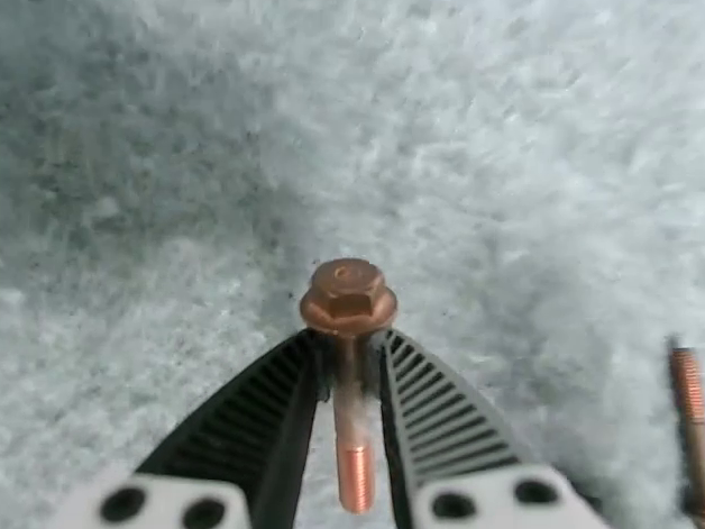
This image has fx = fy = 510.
[request] In terms of distance to the camera, which is greater: the surface at (273,153) or the copper bolt @ (348,301)? Answer in a sentence.
[reply] I'd go with the surface at (273,153).
[request] What's the front-to-back distance from the surface at (92,256) to the surface at (478,191), relative to the camera? Measure in cm. Tell me briefly.
[reply] About 4.5 cm.
[request] Estimate the distance that separates the copper bolt @ (348,301) and the surface at (605,99). Measure in cm. Tell me briefly.
[reply] Close to 17.2 cm.
